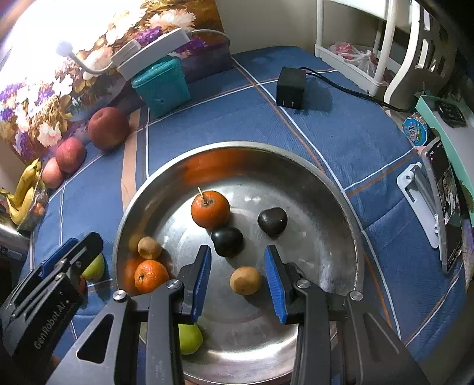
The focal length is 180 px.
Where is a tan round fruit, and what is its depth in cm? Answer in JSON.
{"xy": [246, 280], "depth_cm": 13.6}
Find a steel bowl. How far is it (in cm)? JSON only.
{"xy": [246, 346], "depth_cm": 13.1}
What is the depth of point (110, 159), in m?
0.25
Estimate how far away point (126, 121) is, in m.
0.25
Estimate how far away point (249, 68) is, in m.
0.28
